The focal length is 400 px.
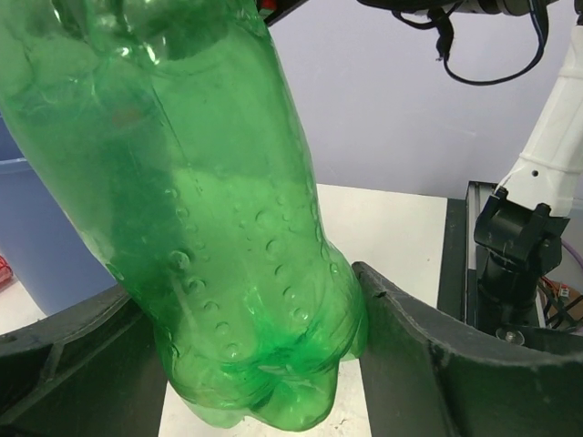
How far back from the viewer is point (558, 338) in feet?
1.525

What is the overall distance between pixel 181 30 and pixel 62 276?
427 millimetres

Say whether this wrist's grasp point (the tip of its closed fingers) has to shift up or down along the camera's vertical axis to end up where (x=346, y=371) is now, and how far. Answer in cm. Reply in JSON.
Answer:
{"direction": "down", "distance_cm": 15.7}

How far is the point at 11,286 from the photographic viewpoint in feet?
2.007

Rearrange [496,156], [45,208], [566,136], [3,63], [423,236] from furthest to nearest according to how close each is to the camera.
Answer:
1. [496,156]
2. [423,236]
3. [566,136]
4. [45,208]
5. [3,63]

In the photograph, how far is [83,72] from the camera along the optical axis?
0.071 meters

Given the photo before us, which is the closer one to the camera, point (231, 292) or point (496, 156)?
point (231, 292)

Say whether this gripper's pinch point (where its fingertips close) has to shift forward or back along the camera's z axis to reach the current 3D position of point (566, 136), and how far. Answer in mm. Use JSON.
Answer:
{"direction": "forward", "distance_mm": 253}

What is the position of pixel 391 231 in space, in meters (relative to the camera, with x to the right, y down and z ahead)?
(0.169, 0.023, 0.675)

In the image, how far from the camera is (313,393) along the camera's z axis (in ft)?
0.346

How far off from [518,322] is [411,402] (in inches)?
19.05

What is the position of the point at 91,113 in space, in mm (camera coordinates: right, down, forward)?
(-38, -20, 73)

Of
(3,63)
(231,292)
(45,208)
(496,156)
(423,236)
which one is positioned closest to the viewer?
(3,63)

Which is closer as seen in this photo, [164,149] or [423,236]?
[164,149]

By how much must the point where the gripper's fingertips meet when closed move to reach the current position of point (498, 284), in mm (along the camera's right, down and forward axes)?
(267, 63, 345)

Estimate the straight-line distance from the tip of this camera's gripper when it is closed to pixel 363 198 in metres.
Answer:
0.646

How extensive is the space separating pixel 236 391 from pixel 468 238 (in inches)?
24.52

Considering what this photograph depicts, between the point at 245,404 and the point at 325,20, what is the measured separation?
723 millimetres

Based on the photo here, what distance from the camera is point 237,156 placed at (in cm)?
8.7

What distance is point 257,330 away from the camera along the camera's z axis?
3.81 inches

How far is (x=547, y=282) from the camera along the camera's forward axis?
551 mm

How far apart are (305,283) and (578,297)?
1.875 ft

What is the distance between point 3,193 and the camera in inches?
13.89

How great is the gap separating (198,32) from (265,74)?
0.017 metres

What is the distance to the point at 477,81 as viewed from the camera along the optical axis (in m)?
0.671

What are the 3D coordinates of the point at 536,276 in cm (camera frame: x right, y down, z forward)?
(29.0, 6.9, 47.2)
